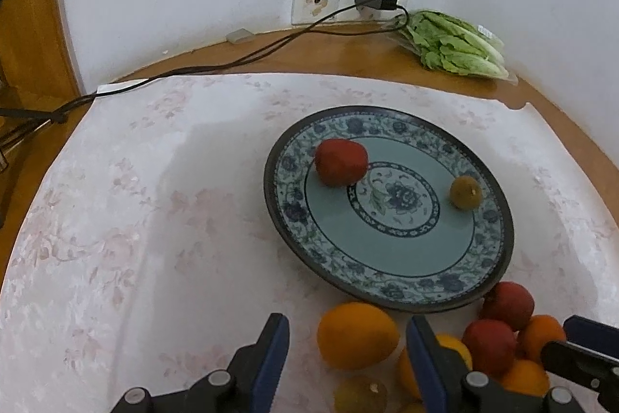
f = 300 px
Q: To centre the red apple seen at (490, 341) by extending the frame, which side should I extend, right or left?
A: right
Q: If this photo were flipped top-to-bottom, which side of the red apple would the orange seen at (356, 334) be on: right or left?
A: left
